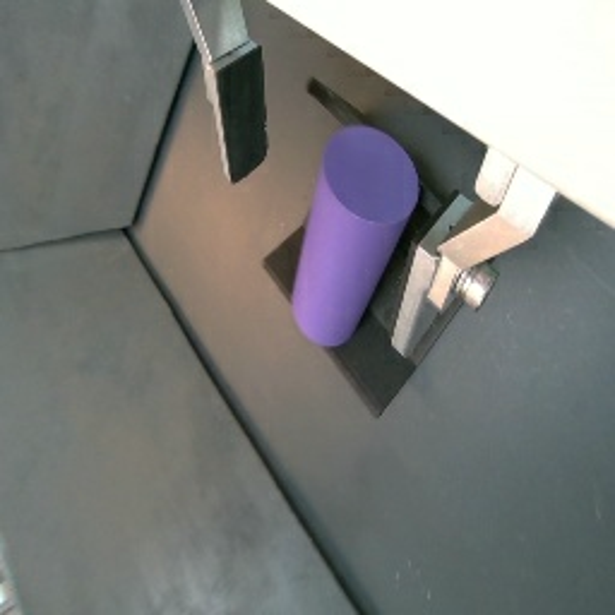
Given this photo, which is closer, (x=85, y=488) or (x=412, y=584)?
(x=412, y=584)

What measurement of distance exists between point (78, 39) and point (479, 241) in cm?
37.9

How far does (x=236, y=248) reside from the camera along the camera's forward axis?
13.49 inches

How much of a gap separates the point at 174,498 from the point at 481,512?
0.246 metres

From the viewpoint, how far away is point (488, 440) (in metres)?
0.247

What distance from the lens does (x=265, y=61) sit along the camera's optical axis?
0.309m

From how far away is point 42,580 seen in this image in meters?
0.306

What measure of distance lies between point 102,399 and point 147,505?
90 mm

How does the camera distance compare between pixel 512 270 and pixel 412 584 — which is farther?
pixel 412 584

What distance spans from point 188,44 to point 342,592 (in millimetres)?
381

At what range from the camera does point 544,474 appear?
232mm

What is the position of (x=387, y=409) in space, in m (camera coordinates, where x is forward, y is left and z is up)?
(0.281, -0.066, -0.058)

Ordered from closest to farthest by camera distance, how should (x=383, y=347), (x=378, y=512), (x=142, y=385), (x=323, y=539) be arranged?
(x=383, y=347), (x=378, y=512), (x=323, y=539), (x=142, y=385)

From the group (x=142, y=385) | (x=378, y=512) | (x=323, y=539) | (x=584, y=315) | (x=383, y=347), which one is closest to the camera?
(x=584, y=315)

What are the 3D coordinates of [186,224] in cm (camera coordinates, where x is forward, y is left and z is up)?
(37.4, 11.4, 6.2)

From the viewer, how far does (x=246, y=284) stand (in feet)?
1.117

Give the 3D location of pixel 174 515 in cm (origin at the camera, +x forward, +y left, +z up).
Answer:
(32.1, 10.9, -13.5)

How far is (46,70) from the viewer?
0.341 meters

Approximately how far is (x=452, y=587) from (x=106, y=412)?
12.35 inches

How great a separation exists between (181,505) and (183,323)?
13.5 cm

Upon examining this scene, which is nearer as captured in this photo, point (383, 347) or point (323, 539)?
point (383, 347)

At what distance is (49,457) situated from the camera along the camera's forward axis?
0.337 m

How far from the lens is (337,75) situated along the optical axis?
27.8cm
